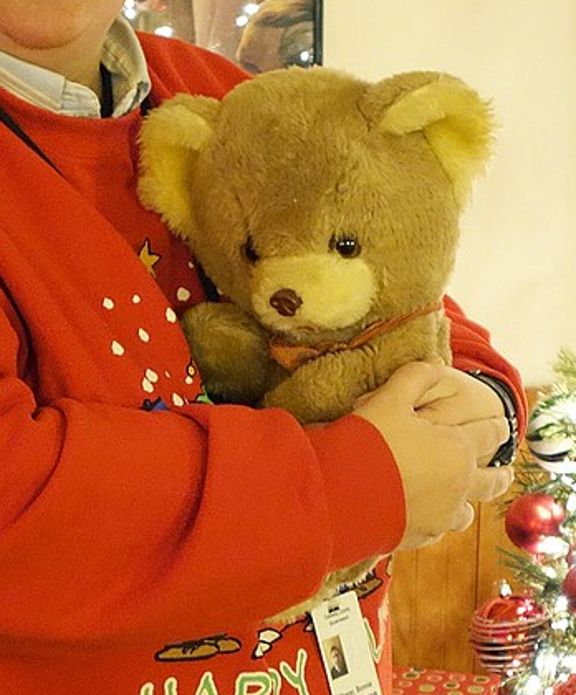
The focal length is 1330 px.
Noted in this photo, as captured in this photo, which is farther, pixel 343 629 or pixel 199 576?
pixel 343 629

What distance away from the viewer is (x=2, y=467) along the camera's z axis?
0.88 meters

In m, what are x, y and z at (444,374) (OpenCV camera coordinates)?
(0.13, 0.02, 1.10)

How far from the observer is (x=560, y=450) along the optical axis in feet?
5.54

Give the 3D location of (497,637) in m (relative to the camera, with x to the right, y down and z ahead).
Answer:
(0.28, 0.39, 1.81)

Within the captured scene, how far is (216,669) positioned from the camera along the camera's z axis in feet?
3.50

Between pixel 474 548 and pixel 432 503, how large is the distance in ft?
4.54

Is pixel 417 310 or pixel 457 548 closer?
pixel 417 310

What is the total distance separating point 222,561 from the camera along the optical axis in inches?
36.1

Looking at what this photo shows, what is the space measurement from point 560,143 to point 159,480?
5.90 feet

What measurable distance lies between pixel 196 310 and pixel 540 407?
74 centimetres

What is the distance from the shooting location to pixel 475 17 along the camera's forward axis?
7.87 ft

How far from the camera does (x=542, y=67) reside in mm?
2476

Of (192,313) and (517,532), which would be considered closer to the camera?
(192,313)

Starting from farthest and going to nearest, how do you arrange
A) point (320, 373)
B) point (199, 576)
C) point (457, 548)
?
point (457, 548)
point (320, 373)
point (199, 576)

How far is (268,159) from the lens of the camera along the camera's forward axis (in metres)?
1.09

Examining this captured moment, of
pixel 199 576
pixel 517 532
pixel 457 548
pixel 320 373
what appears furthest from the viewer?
pixel 457 548

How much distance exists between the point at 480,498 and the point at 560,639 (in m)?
0.69

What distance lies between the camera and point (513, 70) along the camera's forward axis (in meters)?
2.45

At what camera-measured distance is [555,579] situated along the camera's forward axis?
177cm

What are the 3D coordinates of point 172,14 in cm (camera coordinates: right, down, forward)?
(-19, -54, 215)

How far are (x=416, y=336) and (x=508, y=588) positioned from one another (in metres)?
0.90

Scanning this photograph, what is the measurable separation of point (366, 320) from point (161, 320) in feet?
0.56
